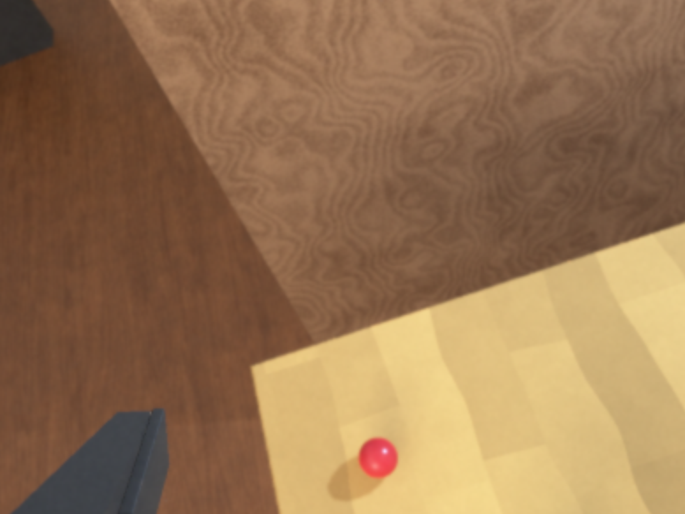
(1) Estimate the camera's range to the ball at pixel (377,458). In cm, please.
Solution: 51.4 cm.
(2) Estimate the camera's range to the surface at (131,323). In cm, please.
Solution: 163.8 cm.
(3) Estimate the camera's range to the surface at (567,474). In cm, please.
Solution: 50.7 cm.
(4) Estimate the camera's range to the surface at (64,41). In cm, please.
Solution: 225.7 cm.
(5) Estimate the camera's range to the surface at (249,92). In cm, please.
Solution: 71.0 cm.
(6) Estimate the camera's range to the surface at (50,18). In cm, please.
Solution: 233.9 cm.
(7) Estimate the real-world distance between the ball at pixel (377,458) and the surface at (64,41). In cm, please.
Solution: 212.0 cm.
